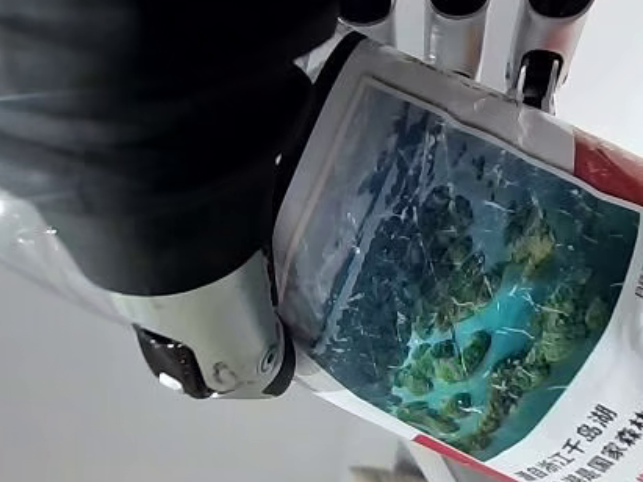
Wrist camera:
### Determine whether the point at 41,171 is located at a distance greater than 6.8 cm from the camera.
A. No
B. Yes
A

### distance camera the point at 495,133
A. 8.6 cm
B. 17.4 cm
A

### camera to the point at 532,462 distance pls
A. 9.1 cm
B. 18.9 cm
A

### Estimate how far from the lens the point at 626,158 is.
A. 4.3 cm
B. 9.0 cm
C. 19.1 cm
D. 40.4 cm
B

